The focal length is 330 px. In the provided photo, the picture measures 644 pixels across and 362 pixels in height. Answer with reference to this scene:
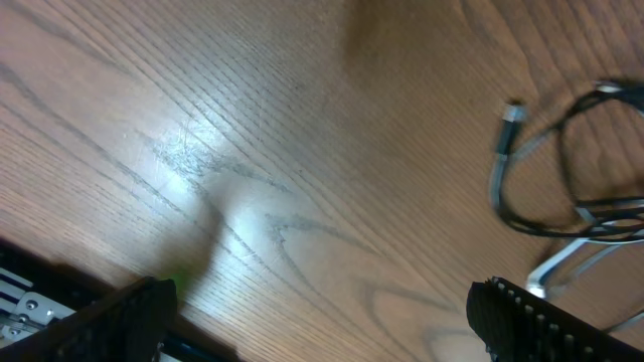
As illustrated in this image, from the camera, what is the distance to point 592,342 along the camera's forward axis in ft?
0.197

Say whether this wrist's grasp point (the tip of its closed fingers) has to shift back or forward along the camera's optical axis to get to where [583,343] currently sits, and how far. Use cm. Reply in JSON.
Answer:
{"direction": "back", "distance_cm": 3.5}

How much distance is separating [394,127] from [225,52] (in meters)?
0.136

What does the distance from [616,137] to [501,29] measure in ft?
0.453

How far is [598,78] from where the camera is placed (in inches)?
9.64

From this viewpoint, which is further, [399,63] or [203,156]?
[203,156]

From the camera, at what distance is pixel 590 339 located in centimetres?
6.1

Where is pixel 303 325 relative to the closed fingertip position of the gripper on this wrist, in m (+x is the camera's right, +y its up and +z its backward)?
(-0.021, -0.116, -0.244)

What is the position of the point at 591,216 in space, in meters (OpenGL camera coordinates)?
(0.243, -0.032, -0.295)

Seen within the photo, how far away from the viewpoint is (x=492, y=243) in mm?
304

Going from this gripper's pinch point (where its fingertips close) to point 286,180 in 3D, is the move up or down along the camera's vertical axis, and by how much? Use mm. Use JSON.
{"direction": "up", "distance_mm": 35}

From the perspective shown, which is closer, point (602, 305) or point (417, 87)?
point (417, 87)

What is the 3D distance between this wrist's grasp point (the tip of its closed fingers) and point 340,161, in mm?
178

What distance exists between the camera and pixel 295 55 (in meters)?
0.232

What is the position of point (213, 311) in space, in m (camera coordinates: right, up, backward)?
(-0.112, -0.131, -0.329)

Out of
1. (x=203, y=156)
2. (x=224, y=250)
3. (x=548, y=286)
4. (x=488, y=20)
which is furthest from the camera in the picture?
(x=548, y=286)

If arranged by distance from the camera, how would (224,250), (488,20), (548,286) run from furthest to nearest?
(548,286), (224,250), (488,20)

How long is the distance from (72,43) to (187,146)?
0.101 metres

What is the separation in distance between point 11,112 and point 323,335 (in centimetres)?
33.4

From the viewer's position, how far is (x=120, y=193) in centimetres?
27.2

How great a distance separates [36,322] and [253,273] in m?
0.190

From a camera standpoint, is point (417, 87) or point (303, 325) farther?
point (303, 325)

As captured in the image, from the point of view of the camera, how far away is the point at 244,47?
0.751 ft

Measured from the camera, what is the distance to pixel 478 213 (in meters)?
0.290

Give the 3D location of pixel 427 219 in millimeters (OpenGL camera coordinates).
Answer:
(91, -34, -291)

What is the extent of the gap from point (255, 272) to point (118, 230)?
0.126 m

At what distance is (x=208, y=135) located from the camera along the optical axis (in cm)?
25.4
